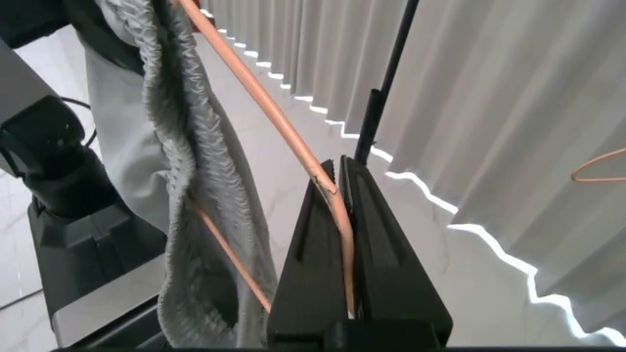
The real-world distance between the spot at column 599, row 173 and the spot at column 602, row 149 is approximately 3.5 inches.
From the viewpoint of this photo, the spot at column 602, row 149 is 39.4 inches away.
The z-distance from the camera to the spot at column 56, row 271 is 15.5 inches.
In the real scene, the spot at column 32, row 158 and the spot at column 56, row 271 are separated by 5.6 inches, point to point.
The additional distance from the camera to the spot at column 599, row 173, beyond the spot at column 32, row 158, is 26.1 inches.
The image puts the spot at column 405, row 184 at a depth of 66.1 inches.
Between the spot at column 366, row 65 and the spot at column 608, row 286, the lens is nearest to the spot at column 608, row 286.
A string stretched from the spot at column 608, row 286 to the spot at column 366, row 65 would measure 53.7 inches.
